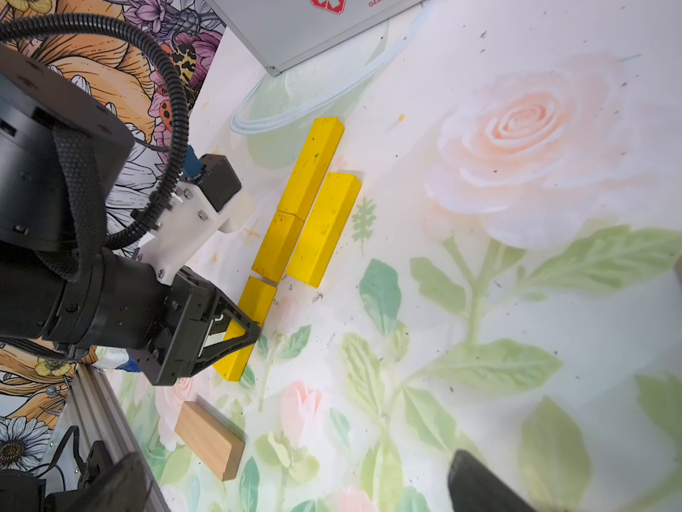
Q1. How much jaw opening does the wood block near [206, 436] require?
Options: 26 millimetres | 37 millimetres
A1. 37 millimetres

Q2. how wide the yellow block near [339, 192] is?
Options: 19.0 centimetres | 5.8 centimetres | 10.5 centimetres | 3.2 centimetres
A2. 3.2 centimetres

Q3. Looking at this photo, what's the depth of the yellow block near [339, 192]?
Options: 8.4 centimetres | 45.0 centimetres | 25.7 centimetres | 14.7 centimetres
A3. 25.7 centimetres

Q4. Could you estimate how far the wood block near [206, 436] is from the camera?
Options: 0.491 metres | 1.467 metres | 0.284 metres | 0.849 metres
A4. 0.284 metres

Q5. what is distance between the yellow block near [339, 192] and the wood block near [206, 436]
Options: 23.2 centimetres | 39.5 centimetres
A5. 23.2 centimetres

